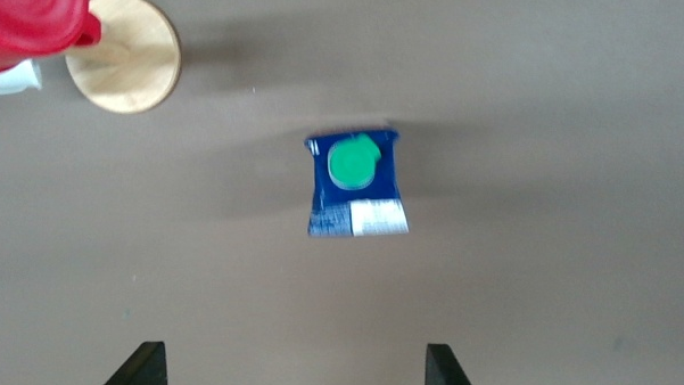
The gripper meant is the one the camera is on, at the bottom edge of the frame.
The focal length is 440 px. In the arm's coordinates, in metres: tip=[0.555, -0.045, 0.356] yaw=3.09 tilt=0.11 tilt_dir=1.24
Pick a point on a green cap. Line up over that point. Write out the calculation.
Green cap: pixel (354, 158)
Where the gripper would land: (323, 198)
Error right in the image ≈ 0.029 m
Error up in the image ≈ 0.065 m
Image right, in the arm's axes = (cos(yaw), sin(yaw)) = (cos(3.09), sin(3.09)) = (-0.999, 0.052)
Image up, in the arm's axes = (-sin(yaw), cos(yaw)) = (-0.052, -0.999)
Move = error right × image right + error up × image up = 0.029 × (-0.999, 0.052) + 0.065 × (-0.052, -0.999) = (-0.032, -0.063) m
New position = tip + move = (0.555, -0.045) + (-0.032, -0.063) = (0.523, -0.108) m
Distance to move = √((-0.032)² + (-0.063)²) = 0.071 m
Lined up before moving (within 0.02 m)? 0.071 ≥ 0.02, so no
